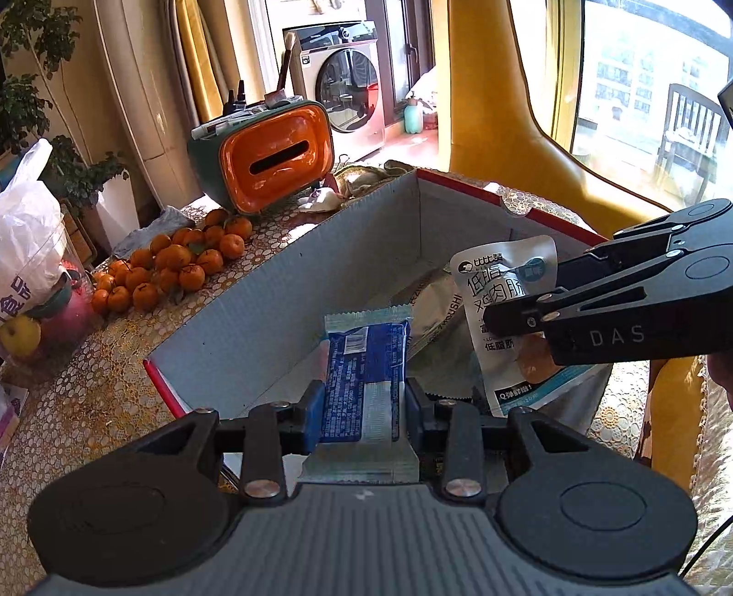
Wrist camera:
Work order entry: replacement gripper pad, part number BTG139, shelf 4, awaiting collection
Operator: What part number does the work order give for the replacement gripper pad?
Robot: BTG139
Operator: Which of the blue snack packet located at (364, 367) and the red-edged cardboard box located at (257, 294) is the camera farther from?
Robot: the red-edged cardboard box
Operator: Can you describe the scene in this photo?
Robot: An open cardboard box holding packaged items sits on a table with a patterned, lacy-looking cover, and two grippers are reaching into it. Small orange fruits and an orange-fronted container are on the table behind it. A front-loading washing machine and a bright window are visible in the background.
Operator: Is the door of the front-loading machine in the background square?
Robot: No, its door is round.
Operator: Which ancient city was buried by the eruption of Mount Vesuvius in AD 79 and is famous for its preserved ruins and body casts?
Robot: Pompeii
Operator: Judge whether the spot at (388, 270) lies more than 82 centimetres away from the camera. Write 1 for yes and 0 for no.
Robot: 0
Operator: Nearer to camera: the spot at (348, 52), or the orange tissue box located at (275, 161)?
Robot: the orange tissue box located at (275, 161)
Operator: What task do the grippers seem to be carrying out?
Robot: Moving packets into or out of a box
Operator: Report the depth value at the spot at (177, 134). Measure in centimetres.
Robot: 120.0 centimetres
